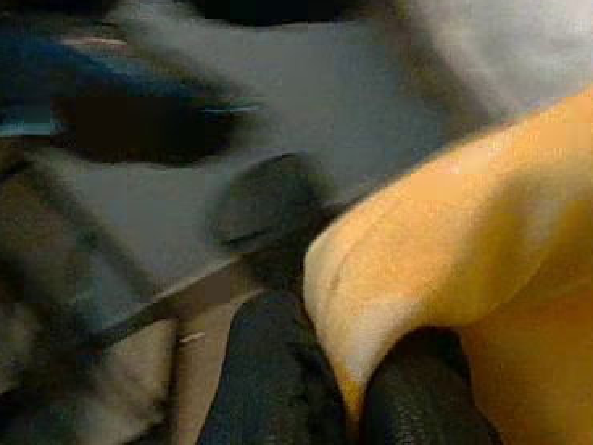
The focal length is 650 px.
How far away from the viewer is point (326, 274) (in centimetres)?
7.5

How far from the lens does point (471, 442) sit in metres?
0.06

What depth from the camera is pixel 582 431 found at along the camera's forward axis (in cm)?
8.7

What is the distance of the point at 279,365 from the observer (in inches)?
2.74

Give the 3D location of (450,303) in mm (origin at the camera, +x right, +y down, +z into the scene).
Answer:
(17, 9, 73)

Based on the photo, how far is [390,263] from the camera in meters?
0.07

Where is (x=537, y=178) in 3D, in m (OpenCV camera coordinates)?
(0.028, -0.005, 0.077)

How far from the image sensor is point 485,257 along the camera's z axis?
0.244 ft

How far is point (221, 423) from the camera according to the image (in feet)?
0.21

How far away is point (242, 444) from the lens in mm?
62

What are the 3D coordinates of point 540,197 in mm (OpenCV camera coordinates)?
(28, -3, 77)

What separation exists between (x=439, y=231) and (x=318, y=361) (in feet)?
0.06

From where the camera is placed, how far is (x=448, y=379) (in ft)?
0.22
